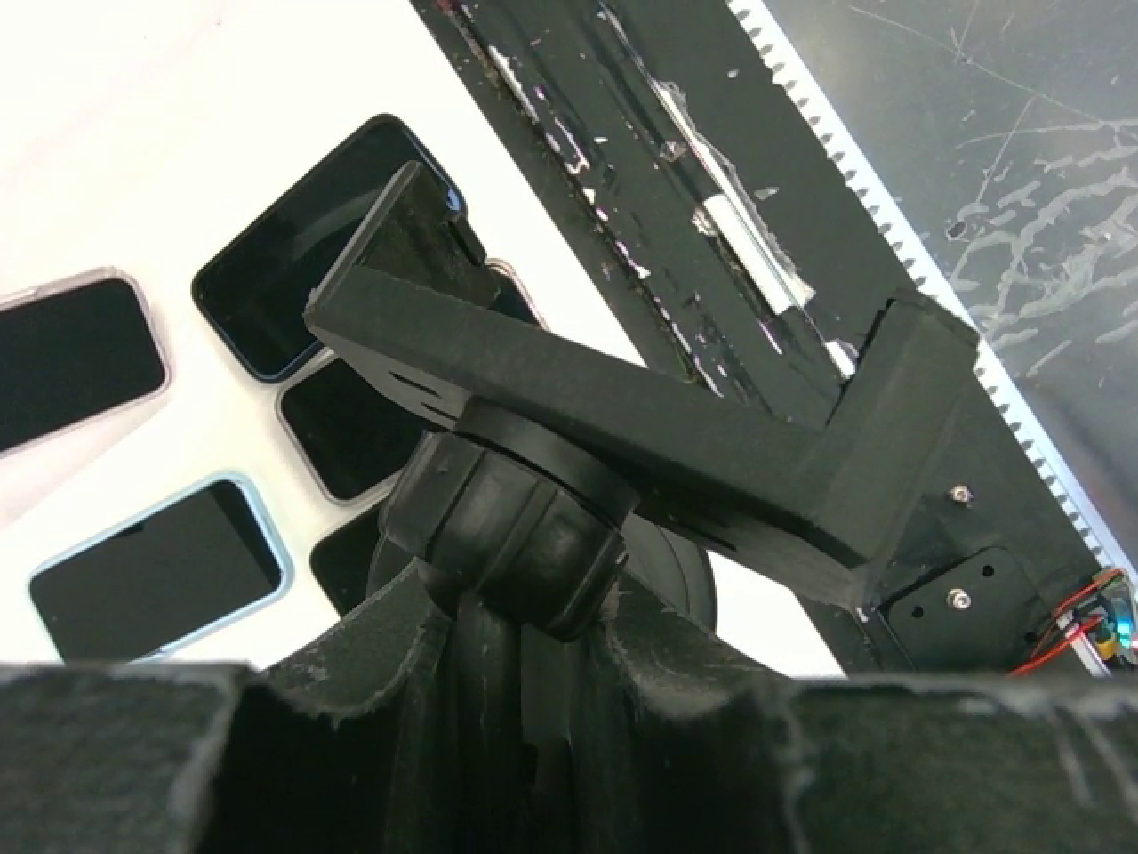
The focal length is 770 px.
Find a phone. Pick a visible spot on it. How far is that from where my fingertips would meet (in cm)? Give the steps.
Where the fingertips would meet: at (521, 526), depth ≈ 14.9 cm
Phone: at (182, 570), depth ≈ 42.8 cm
Ahead = object depth − fingertip depth = 42.8 − 14.9 = 27.9 cm
Right of the fingertips ≈ -19.3 cm
Down from the fingertips ≈ 6.0 cm
Straight-line distance = √(ahead² + right² + down²) = √(27.9² + (-19.3)² + 6.0²) = 34.5 cm
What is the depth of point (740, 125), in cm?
39.0
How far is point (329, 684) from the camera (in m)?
0.070
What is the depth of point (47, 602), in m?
0.438
